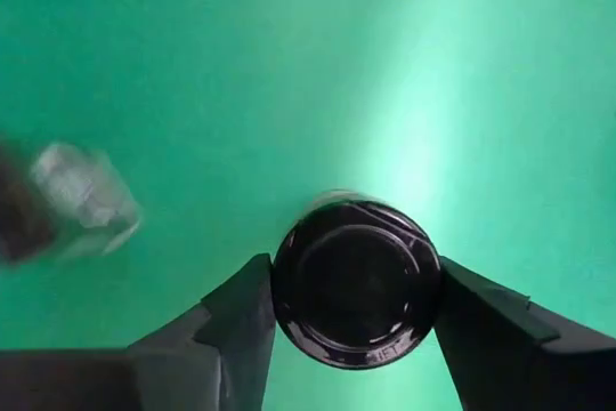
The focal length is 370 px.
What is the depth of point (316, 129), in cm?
24.4
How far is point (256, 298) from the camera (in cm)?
7.9
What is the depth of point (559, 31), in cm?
25.0
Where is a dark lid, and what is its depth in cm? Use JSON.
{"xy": [356, 262], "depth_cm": 9.4}
